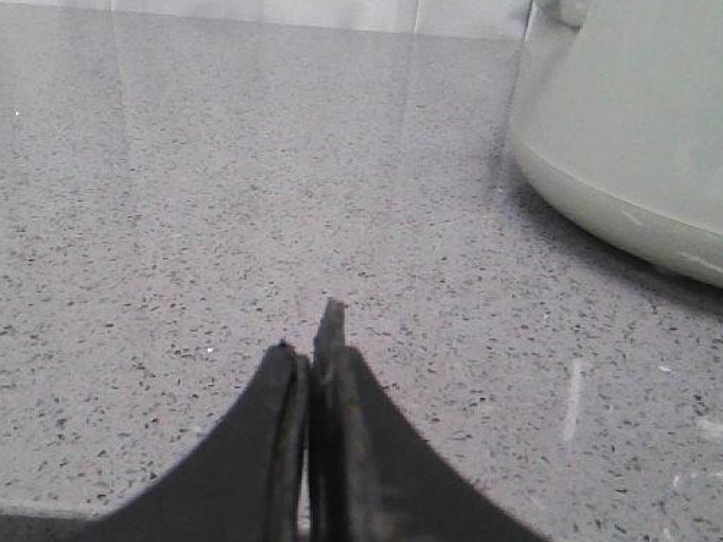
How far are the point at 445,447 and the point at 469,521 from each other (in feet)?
0.483

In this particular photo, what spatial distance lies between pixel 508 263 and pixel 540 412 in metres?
0.098

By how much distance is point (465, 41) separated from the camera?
732 millimetres

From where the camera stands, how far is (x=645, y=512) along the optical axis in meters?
0.201

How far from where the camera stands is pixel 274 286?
0.283 metres

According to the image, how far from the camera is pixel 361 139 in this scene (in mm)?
444

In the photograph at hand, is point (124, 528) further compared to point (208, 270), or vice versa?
point (208, 270)

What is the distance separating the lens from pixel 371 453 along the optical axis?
8.3cm

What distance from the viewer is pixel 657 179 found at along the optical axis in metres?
0.280

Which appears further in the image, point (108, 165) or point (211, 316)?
point (108, 165)

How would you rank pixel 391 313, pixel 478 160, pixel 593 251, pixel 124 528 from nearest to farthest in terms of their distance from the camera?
pixel 124 528 < pixel 391 313 < pixel 593 251 < pixel 478 160

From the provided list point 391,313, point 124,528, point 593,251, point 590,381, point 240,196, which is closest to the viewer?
point 124,528

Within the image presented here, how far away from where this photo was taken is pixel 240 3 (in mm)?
730

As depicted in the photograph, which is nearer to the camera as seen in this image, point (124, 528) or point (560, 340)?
point (124, 528)

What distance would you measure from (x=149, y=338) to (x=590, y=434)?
148 millimetres

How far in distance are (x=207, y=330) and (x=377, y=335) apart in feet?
0.202

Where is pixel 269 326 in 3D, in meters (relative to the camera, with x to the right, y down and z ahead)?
(-0.034, 0.020, 0.259)

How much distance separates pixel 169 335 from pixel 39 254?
8.3 cm

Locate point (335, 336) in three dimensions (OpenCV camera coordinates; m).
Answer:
(-0.005, 0.011, 0.125)

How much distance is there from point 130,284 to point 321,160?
0.537 feet

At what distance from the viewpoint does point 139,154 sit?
0.392 meters

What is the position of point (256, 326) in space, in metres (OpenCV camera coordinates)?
(-0.039, 0.020, 0.258)

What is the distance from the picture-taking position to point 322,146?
42.9 cm
